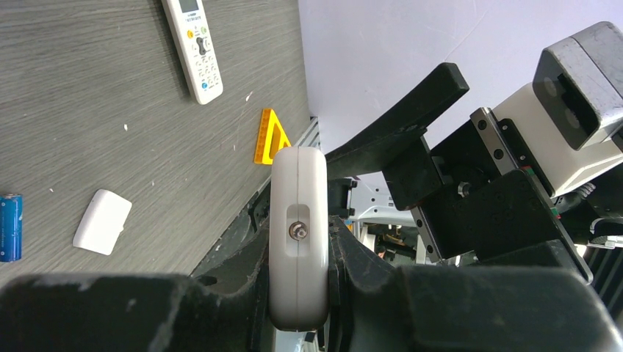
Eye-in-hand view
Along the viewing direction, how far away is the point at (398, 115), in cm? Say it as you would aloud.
twenty centimetres
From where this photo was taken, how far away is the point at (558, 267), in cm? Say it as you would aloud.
fourteen centimetres
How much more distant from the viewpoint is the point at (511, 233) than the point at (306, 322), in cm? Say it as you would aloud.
eight centimetres
